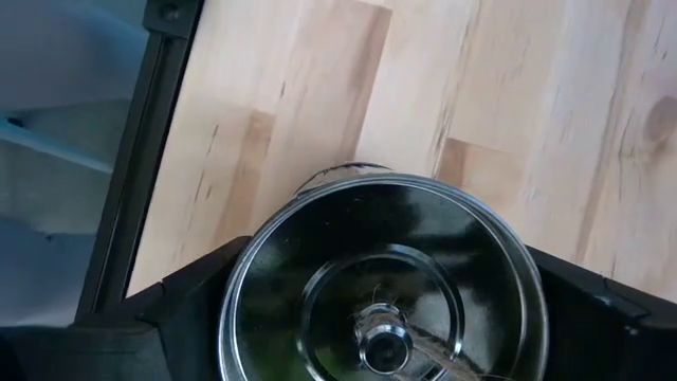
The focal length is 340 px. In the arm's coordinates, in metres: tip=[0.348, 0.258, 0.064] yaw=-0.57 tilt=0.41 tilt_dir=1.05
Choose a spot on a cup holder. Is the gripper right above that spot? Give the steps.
Cup holder: at (383, 280)
Where the gripper would land: (378, 248)
Offset right in the picture ≈ 0.000 m
Offset up in the picture ≈ -0.004 m
Picture right, in the arm's axes = (cos(yaw), sin(yaw)) = (cos(-0.57), sin(-0.57)) = (0.842, -0.540)
Picture up, in the arm's axes = (-sin(yaw), cos(yaw)) = (0.540, 0.842)
Move = offset right * picture right + offset up * picture up = 0.000 * (0.842, -0.540) + (-0.004) * (0.540, 0.842) = (-0.002, -0.003) m
Goal = tip + move = (0.348, 0.258) + (-0.002, -0.003) = (0.346, 0.255) m
Distance to move = sqrt((-0.002)^2 + (-0.003)^2) = 0.004 m
Lined up (within 0.02 m)? 0.004 < 0.02, so yes
